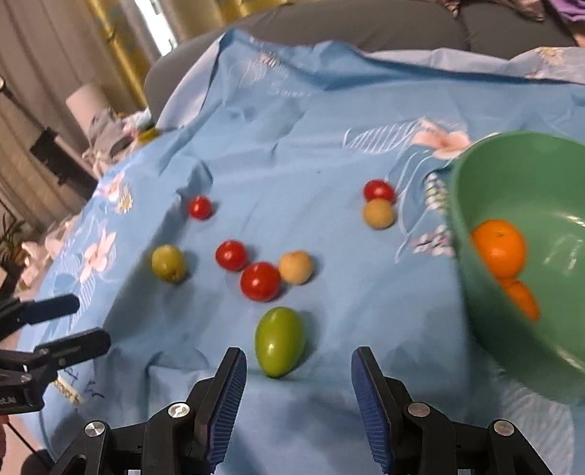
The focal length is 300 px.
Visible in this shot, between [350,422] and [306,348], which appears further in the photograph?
[306,348]

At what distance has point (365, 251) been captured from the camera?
0.230 metres

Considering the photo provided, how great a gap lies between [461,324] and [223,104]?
557mm

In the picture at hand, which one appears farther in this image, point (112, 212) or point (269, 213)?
point (112, 212)

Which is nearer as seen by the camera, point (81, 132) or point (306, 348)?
point (306, 348)

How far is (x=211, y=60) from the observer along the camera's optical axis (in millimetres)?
544

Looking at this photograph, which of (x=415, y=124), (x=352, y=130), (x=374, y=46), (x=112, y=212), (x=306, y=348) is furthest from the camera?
(x=374, y=46)

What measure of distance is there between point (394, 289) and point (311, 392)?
9.0 centimetres

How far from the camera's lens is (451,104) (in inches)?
14.16

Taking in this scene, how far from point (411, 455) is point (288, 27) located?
2.172 feet

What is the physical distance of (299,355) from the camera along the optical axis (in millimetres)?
170

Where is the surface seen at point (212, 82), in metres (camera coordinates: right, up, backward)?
(-0.178, 0.354, -0.585)

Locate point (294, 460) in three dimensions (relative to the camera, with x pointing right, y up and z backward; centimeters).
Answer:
(0.0, -12.4, -13.1)

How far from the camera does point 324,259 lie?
23.8 centimetres

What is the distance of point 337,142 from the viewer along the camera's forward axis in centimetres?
32.3

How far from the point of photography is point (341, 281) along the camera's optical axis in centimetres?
21.7

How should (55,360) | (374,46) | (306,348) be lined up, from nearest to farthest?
(55,360)
(306,348)
(374,46)

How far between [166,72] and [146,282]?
60.4 centimetres

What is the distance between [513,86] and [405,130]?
0.336m

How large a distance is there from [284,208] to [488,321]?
0.223 meters

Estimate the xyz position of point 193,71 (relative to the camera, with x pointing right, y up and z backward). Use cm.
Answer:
(-22.0, 38.0, -56.4)

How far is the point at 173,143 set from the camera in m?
0.503

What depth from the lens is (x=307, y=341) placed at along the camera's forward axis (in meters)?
0.189
